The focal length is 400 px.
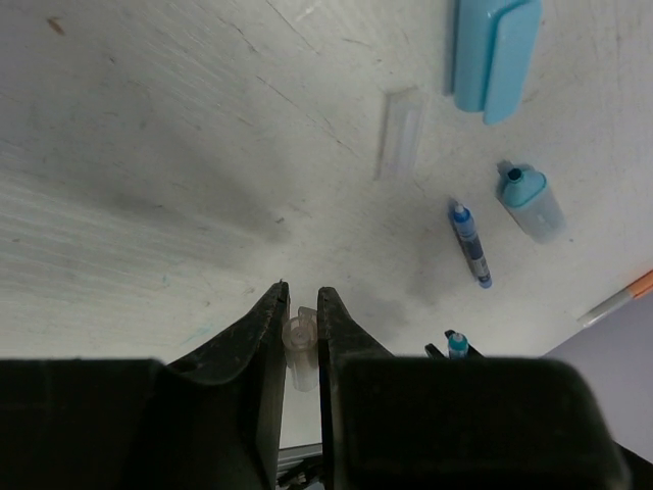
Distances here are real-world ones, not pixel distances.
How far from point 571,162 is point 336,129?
16.4 centimetres

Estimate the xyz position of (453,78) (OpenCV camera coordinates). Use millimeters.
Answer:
(49, -62, 145)

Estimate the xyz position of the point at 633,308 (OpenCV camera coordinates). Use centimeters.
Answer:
(51.0, 9.7, 64.2)

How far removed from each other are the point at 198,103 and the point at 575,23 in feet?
0.469

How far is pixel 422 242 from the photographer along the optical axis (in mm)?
224

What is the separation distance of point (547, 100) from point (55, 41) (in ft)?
0.603

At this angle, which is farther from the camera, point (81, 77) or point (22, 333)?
point (22, 333)

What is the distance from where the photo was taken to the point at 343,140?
146mm

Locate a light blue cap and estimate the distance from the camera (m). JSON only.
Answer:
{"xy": [497, 50], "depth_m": 0.120}

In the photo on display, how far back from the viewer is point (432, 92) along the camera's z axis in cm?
14.6

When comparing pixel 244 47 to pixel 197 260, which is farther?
pixel 197 260

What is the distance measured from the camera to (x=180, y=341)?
198mm

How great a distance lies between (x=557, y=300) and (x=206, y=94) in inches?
17.93

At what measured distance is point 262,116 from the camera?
12.5 cm

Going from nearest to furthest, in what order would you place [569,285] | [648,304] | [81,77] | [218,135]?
[81,77]
[218,135]
[569,285]
[648,304]

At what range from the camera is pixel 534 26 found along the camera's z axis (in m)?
0.119

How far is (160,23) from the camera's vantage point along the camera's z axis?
9.5 centimetres

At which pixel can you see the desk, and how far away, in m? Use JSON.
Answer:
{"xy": [153, 153], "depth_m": 0.119}

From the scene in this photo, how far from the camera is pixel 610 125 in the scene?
214 mm
